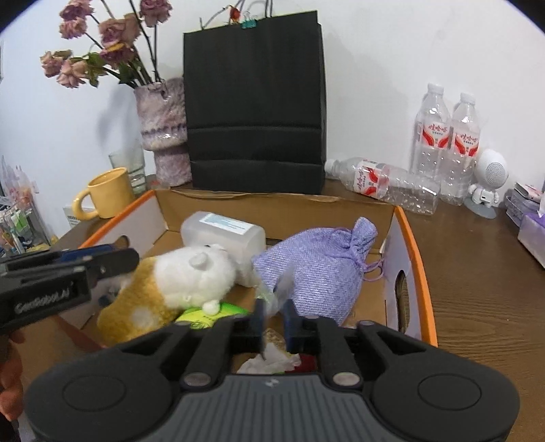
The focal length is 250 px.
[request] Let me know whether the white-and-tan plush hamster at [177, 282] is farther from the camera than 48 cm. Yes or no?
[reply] no
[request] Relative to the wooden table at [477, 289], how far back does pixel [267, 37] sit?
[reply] around 6.7 cm
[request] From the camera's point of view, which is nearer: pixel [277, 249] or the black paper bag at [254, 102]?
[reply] pixel [277, 249]
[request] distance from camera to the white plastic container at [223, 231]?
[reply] around 24.2 cm
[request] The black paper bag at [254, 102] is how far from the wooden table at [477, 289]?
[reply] around 43.0 cm
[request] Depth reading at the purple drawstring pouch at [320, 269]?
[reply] around 21.1 cm
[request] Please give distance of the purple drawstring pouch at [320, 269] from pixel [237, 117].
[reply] around 32.0 cm
